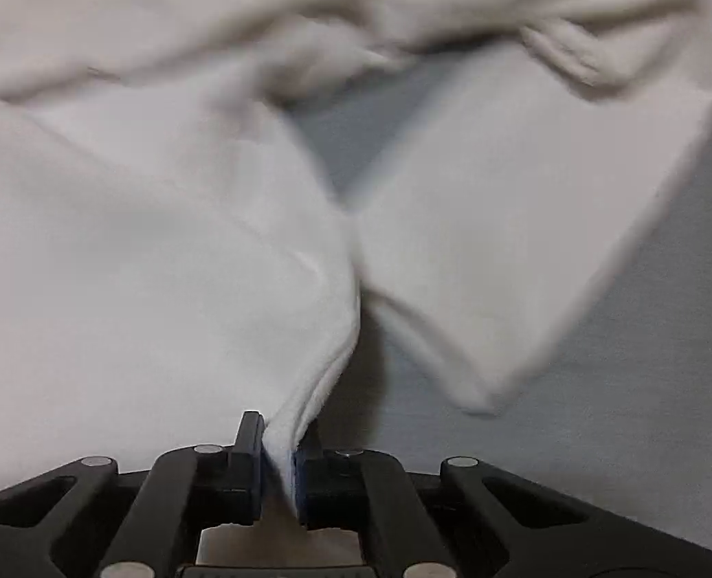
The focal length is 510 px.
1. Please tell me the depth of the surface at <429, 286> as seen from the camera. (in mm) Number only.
208
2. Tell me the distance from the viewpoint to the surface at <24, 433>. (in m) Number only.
0.140
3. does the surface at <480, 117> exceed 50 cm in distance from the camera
no
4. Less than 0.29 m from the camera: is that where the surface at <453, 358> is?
yes
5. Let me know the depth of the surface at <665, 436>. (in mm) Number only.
180
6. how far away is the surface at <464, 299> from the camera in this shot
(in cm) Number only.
20.7
